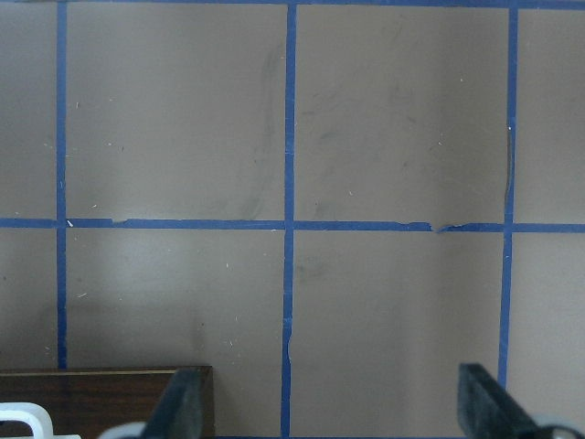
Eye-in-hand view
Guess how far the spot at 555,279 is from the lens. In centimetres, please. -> 46.0 cm
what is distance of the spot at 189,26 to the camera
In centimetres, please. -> 44.3 cm
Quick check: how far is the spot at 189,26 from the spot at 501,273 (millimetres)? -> 423 mm
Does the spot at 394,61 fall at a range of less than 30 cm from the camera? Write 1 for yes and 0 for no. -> 0
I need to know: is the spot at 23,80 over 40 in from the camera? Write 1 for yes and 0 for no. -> 0
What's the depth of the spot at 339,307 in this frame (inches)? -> 18.1 in
